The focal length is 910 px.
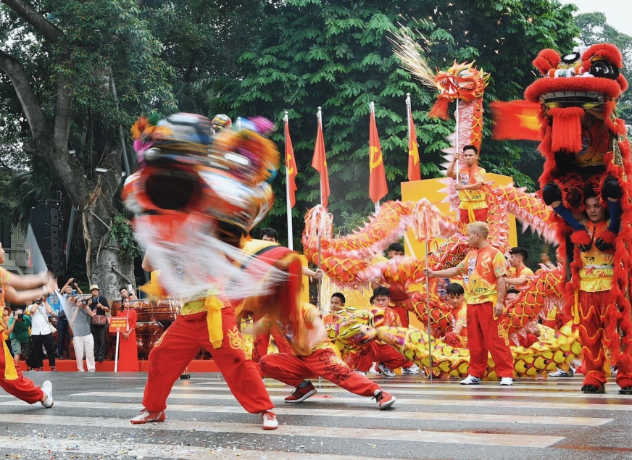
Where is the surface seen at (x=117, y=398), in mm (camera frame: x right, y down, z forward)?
(-2123, 1800, 9756)

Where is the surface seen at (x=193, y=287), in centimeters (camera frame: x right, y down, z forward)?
(-89, 42, 666)

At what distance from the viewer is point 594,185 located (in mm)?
8696

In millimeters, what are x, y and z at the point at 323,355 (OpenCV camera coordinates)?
(63, 1059, 7734)

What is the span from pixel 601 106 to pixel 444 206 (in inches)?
323

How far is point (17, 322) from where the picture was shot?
1824 centimetres

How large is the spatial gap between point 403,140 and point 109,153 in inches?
322

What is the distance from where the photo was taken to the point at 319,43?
85.3 feet

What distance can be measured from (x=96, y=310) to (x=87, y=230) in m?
6.84

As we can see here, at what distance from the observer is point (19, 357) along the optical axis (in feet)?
61.4

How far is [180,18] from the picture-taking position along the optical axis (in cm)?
2592

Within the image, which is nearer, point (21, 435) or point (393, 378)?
point (21, 435)

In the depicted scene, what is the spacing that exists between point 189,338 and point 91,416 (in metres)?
1.78

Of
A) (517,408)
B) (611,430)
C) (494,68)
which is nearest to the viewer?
(611,430)

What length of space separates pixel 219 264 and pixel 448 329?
6.91 meters

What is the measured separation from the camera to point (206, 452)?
5731 mm

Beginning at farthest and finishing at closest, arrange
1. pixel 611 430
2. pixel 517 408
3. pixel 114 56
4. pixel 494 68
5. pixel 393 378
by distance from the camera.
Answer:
pixel 494 68 → pixel 114 56 → pixel 393 378 → pixel 517 408 → pixel 611 430

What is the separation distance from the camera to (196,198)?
6.35 metres

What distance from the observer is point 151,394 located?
7.00 m

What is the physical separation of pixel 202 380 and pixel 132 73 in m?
11.9

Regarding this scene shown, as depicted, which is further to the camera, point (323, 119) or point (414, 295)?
point (323, 119)

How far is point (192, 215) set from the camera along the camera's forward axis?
6.36 meters

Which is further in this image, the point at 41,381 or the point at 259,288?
the point at 41,381
